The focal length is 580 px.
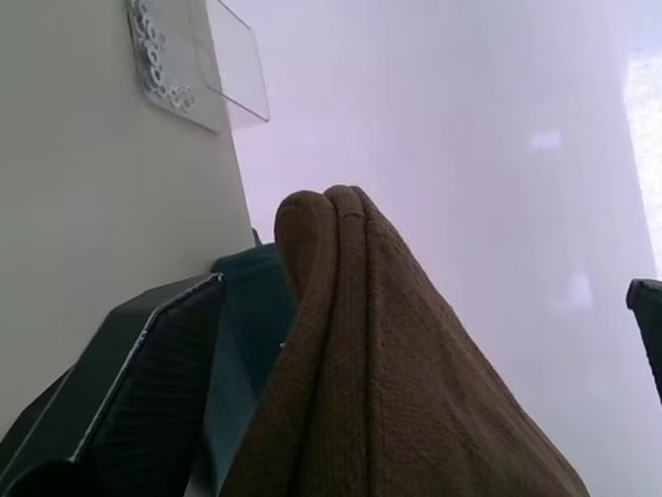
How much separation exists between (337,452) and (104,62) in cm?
41.5

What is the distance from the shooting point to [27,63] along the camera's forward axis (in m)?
0.339

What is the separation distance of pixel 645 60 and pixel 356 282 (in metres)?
0.817

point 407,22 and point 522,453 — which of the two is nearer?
point 522,453

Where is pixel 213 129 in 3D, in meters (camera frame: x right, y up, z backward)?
(-0.119, 0.121, -0.590)

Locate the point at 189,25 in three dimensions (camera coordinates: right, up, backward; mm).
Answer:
(-122, 192, -500)

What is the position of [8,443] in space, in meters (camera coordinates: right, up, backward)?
(-0.033, -0.020, -0.059)

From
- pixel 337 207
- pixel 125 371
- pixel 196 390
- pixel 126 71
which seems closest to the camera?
pixel 125 371

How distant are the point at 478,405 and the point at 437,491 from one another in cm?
2.0

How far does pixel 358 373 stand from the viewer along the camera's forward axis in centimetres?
8.5

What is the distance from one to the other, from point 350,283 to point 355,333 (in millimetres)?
10

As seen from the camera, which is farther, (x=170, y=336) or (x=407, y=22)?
(x=407, y=22)

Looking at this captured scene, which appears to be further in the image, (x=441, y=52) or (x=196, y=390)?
(x=441, y=52)

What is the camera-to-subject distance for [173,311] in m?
0.079

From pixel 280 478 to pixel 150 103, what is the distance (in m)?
0.451

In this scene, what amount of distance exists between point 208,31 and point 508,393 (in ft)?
1.615

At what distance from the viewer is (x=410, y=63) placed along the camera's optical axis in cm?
79.6

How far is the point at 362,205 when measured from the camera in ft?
0.373

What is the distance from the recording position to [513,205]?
0.806 metres

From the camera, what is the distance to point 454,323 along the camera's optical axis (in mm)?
106

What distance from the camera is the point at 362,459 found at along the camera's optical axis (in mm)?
74

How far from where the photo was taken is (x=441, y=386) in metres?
0.091

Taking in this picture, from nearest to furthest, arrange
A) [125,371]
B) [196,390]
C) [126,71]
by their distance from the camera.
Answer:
1. [125,371]
2. [196,390]
3. [126,71]
